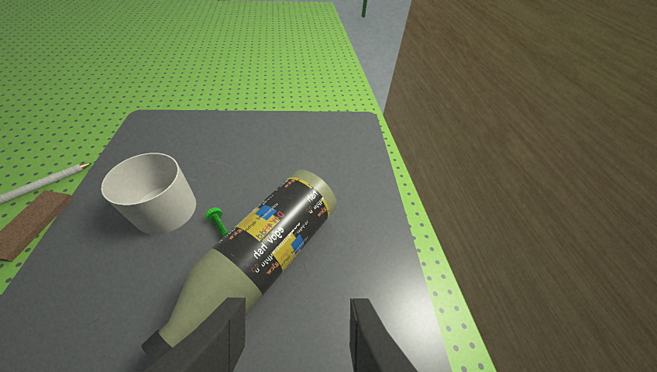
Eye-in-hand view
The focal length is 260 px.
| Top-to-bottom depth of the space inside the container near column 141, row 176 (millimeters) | 58 mm |
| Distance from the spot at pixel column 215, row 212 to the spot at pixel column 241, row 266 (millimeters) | 117 mm |
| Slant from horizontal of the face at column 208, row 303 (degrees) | 36 deg |
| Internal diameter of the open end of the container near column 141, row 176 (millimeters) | 73 mm |
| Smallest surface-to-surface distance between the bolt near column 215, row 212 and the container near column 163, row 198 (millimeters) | 22 mm |
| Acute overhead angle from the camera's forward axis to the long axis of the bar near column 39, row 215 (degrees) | 5 deg |
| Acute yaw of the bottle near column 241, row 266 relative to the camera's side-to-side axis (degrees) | 55 deg |
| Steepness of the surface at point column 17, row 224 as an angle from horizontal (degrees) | 0 deg |
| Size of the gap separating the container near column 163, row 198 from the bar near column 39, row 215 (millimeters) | 87 mm |
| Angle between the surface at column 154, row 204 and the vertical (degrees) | 0 deg |
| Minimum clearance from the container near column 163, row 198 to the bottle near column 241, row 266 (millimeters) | 79 mm |
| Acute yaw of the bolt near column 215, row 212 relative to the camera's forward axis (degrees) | 41 deg |
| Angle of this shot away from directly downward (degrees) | 39 deg |
